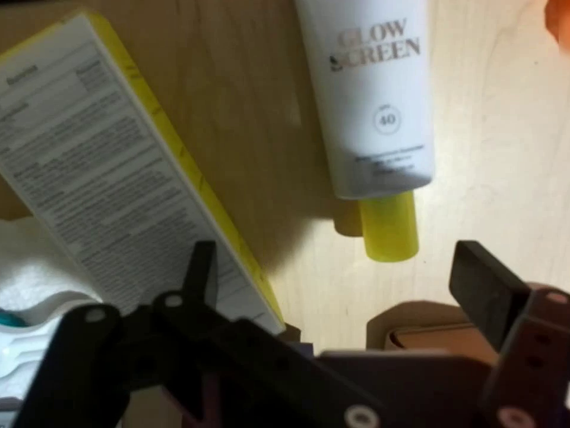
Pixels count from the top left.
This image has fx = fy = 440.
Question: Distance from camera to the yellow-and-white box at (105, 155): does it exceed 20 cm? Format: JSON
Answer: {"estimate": false}

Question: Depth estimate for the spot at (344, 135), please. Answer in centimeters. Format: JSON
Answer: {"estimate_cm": 16.4}

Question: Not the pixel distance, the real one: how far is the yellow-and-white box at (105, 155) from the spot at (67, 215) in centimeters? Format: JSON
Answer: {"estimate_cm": 2.4}

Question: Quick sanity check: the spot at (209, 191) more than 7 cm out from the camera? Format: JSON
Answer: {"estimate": true}

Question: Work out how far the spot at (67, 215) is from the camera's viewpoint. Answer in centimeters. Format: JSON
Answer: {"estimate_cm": 13.5}

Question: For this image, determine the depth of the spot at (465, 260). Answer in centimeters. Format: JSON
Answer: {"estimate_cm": 15.6}

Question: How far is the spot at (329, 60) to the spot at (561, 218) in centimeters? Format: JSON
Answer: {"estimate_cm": 14.2}

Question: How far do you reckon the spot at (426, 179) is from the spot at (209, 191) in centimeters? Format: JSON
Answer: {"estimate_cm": 8.3}

